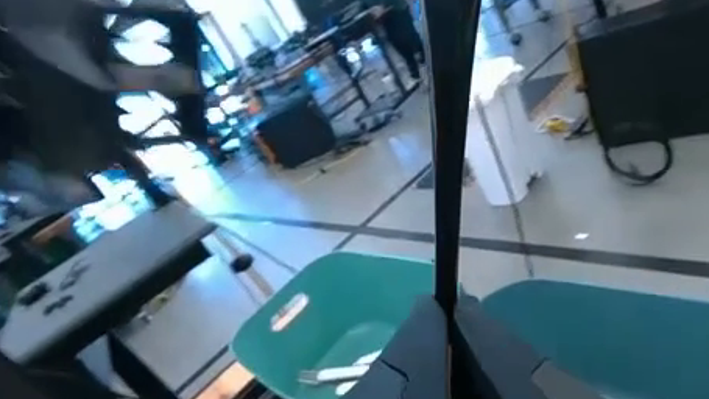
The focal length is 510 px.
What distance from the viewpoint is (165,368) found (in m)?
2.836

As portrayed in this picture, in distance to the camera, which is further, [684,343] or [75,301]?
[75,301]

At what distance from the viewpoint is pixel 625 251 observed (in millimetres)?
1744

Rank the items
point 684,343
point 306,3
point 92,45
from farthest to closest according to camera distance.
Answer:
point 306,3, point 684,343, point 92,45

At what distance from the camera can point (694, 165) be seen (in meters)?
1.941

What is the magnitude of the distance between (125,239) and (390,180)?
238.6 cm

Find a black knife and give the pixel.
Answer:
[441, 133]

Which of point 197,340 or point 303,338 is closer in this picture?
point 303,338

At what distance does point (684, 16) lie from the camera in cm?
187.5

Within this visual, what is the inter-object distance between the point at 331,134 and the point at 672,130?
3019 mm

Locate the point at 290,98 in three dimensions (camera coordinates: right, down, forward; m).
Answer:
(-0.574, -0.920, 4.800)

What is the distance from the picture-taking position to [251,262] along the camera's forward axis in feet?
4.521

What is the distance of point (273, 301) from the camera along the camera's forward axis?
644mm

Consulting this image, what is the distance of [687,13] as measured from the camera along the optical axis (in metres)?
1.868

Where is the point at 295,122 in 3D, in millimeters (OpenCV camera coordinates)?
(-514, -682, 4634)

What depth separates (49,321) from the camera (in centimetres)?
99.7

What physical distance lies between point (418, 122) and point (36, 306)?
3.501 m

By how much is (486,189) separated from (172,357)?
1981 mm
